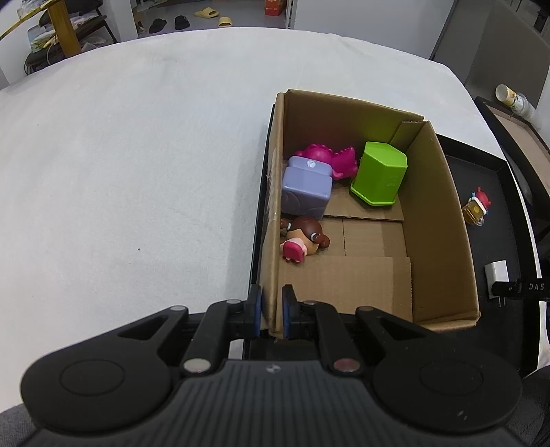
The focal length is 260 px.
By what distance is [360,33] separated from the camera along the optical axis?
1074mm

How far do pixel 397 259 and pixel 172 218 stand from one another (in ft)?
0.725

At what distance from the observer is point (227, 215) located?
0.246 m

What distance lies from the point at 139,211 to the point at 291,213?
157 millimetres

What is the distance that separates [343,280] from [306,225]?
0.058 meters

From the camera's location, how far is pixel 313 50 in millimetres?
413

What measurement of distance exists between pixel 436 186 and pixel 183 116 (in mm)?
312

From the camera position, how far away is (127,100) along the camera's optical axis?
33.0cm

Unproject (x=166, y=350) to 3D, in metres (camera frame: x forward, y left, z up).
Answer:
(0.064, 0.030, -0.034)

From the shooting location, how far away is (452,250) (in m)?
0.161

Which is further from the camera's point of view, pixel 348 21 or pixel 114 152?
pixel 348 21

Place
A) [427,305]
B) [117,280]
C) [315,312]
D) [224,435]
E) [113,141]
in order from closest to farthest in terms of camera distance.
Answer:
[224,435]
[315,312]
[427,305]
[117,280]
[113,141]

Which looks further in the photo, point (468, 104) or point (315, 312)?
point (468, 104)

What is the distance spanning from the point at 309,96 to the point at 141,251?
0.209 m

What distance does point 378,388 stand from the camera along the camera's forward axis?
4.8 centimetres

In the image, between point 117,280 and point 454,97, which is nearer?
point 117,280

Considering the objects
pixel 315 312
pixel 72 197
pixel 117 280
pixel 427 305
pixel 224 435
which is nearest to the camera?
pixel 224 435

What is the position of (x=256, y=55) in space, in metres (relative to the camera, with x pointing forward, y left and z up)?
(0.391, 0.028, 0.320)

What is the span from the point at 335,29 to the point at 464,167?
129.6 centimetres

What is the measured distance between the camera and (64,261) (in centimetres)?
21.5

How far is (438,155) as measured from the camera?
182mm

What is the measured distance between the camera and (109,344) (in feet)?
0.195

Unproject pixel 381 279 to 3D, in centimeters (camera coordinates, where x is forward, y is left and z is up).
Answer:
(21.3, -9.9, -4.3)
